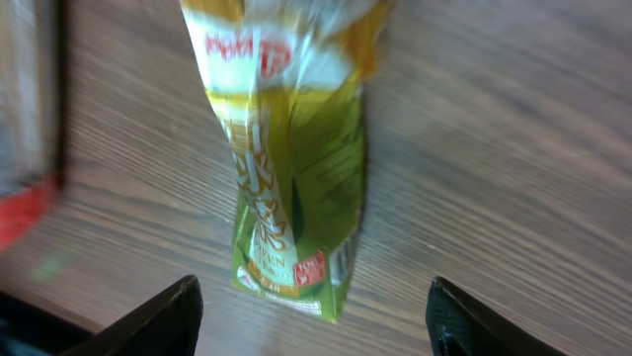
[request] How far is point [444, 164] from me, looking through this camera?
[reply] 13.7 centimetres
[request] How far does the camera sit from point [569, 150]?
[reply] 12.3 centimetres
[request] Can you tell me whether point [530, 324] or point [491, 181] is closer to the camera?
[reply] point [491, 181]
[request] How far back from the lens is point [198, 190]?
[reply] 17.7 centimetres
[request] From this vantage point, how far off is point [169, 122]?
[reply] 16.0 centimetres
[request] Could you estimate how far point [120, 335] is from the camera?
[reply] 6.1 centimetres
